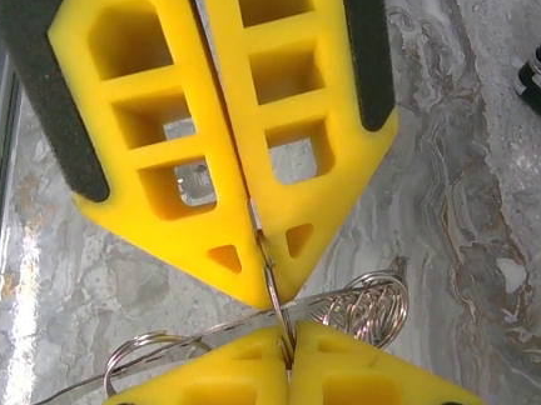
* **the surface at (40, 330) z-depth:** 25cm
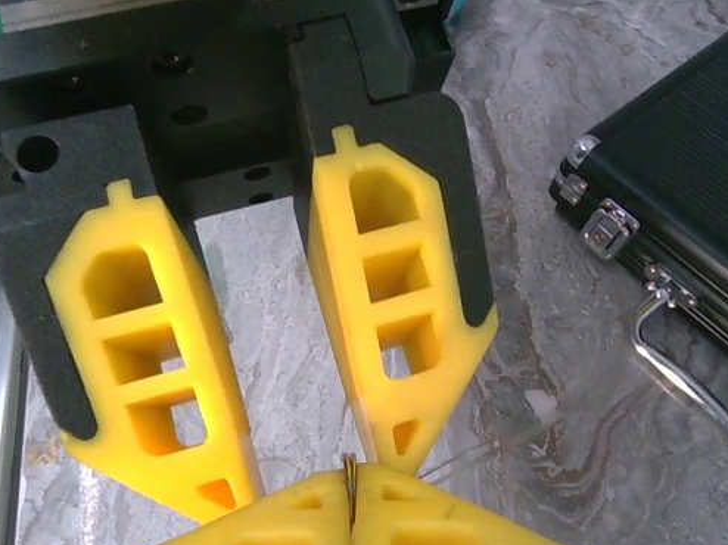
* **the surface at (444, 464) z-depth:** 32cm
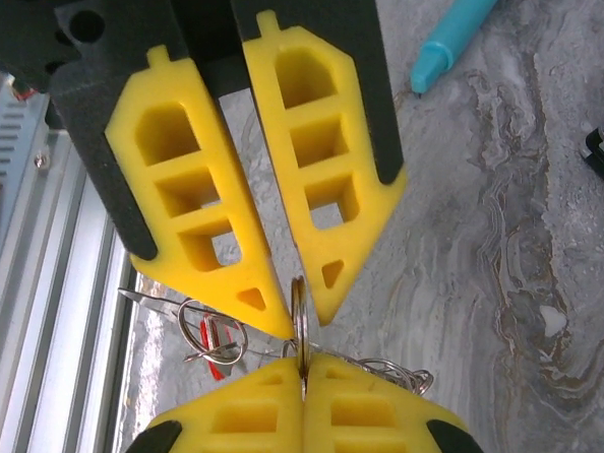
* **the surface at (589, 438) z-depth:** 25cm
